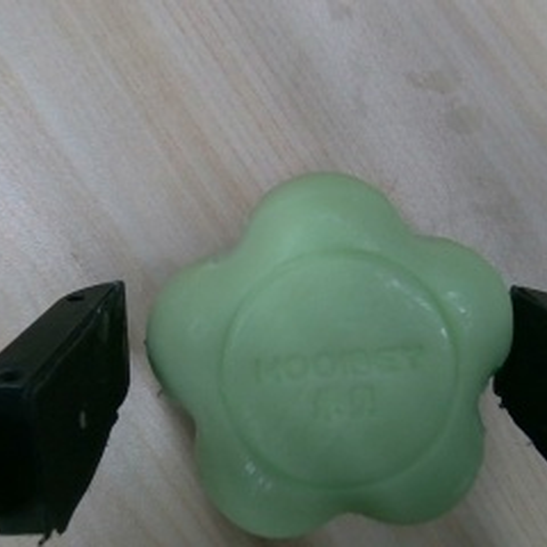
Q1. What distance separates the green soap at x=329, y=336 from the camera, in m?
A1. around 0.080 metres

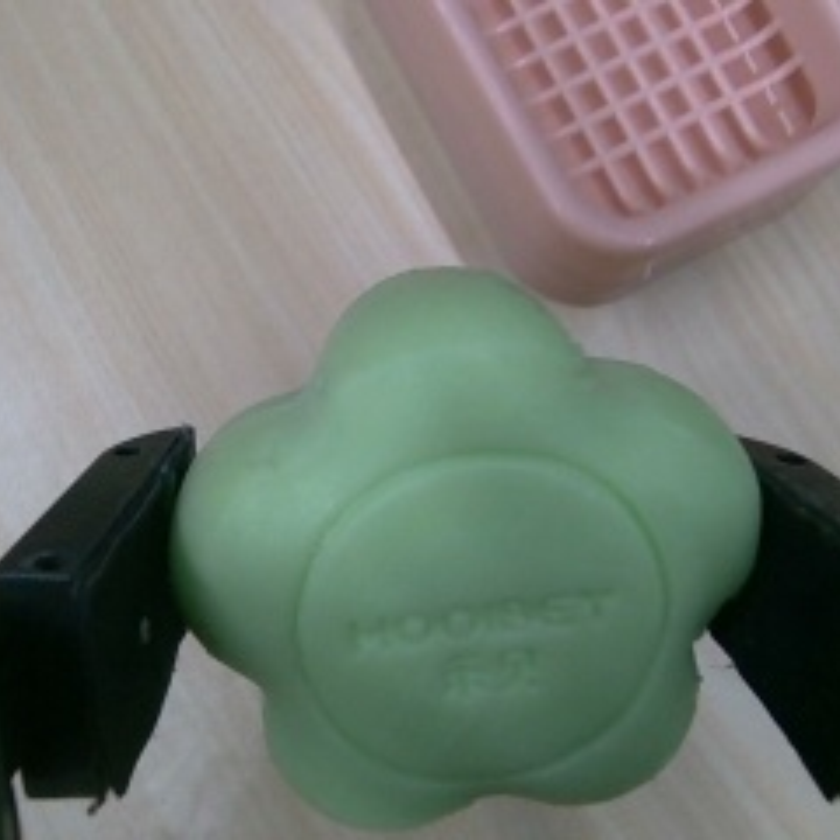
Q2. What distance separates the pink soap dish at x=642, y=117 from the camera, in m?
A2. around 0.179 metres

